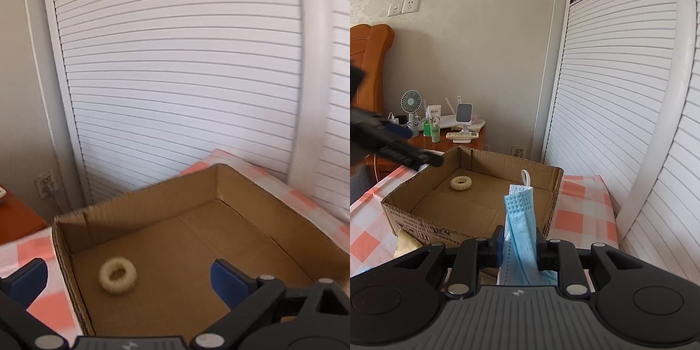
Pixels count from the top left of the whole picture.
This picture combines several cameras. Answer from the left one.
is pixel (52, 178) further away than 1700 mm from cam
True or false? false
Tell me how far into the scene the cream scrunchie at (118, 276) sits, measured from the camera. 292 mm
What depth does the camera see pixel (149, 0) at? 515 mm
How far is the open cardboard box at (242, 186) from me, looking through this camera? 371 mm
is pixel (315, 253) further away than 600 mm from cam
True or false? false
